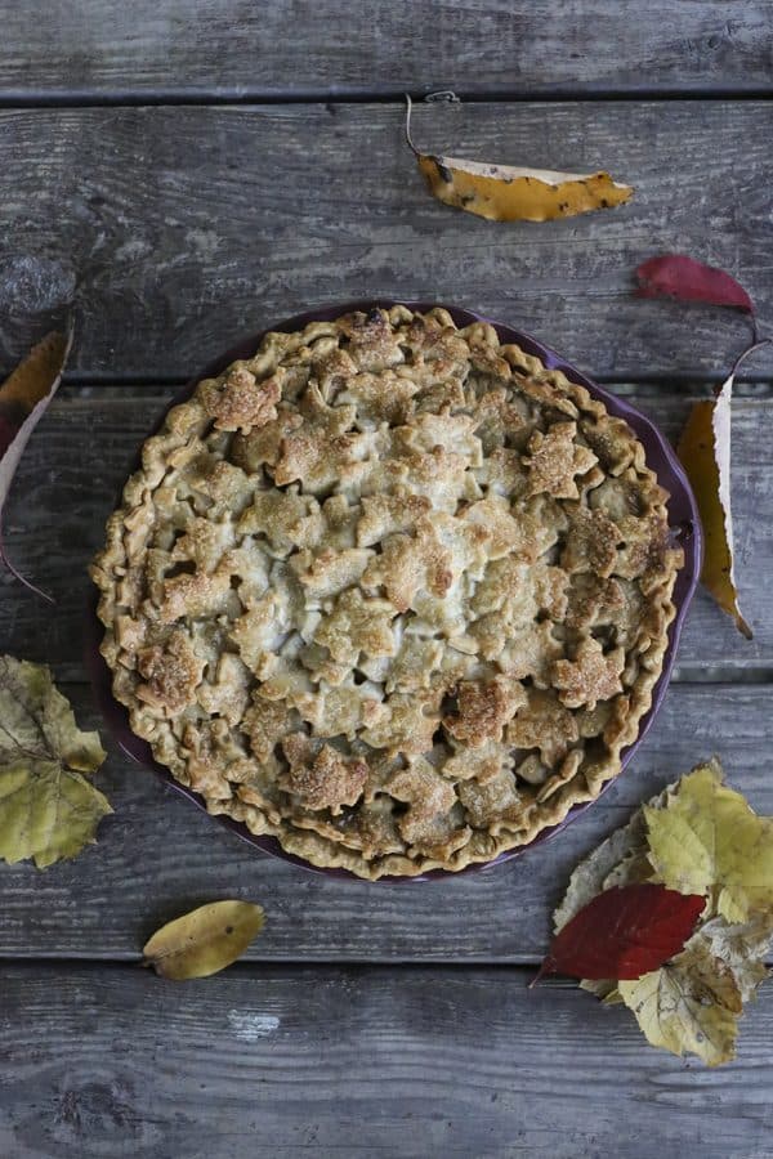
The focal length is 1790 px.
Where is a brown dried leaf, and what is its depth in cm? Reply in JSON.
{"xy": [713, 493], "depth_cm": 83.7}
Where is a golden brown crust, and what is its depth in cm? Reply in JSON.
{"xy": [391, 595], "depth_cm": 73.9}
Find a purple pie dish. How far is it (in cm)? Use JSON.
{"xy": [554, 361], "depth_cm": 77.6}
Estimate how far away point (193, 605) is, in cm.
74.6
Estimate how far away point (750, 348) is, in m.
0.85
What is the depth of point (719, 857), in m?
0.85
